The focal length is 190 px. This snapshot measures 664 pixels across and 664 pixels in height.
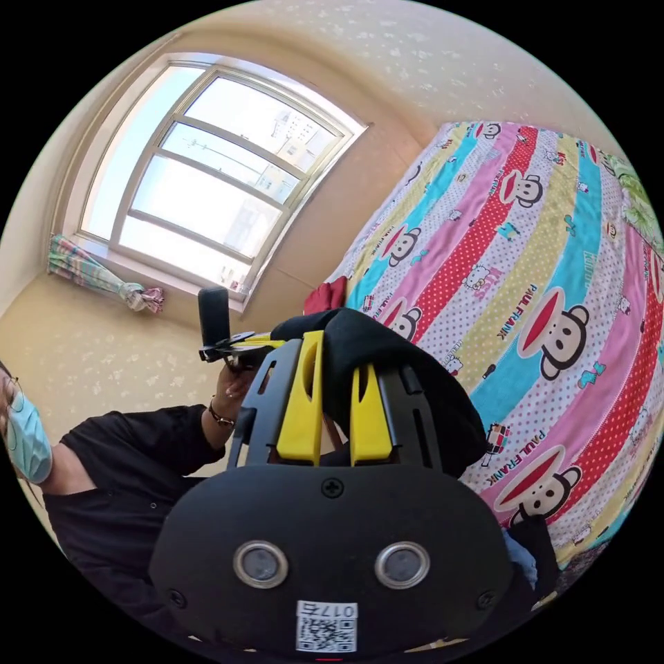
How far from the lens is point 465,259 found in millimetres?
537

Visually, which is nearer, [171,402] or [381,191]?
[171,402]

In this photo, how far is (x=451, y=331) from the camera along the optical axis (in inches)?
20.99

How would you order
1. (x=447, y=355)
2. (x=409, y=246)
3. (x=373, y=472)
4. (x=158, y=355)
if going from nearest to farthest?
(x=373, y=472)
(x=447, y=355)
(x=409, y=246)
(x=158, y=355)

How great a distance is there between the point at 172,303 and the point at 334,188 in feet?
5.559

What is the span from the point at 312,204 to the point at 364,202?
0.429 m

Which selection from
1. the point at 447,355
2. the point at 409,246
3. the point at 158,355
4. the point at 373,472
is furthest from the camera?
the point at 158,355

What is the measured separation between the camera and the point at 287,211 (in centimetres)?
141.3

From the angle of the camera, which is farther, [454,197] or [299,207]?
[299,207]

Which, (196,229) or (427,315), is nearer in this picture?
(427,315)

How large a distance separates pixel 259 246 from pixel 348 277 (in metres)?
1.052

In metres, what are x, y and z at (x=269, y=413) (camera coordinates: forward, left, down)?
(0.070, 0.025, 0.029)

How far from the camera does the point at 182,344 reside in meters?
1.365

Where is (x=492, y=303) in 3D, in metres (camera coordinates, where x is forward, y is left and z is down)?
(0.441, -0.464, -0.104)

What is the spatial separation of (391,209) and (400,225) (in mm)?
173

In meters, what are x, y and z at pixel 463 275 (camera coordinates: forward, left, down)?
(0.536, -0.433, -0.211)

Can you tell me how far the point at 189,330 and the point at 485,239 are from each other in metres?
2.149

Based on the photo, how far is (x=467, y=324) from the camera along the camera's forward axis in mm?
497

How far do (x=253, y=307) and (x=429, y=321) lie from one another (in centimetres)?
156.2

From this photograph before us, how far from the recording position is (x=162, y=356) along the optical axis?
113.8cm

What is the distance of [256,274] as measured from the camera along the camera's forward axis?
1.637 m

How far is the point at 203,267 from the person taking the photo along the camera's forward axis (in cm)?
149.5

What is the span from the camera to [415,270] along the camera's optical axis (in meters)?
0.710
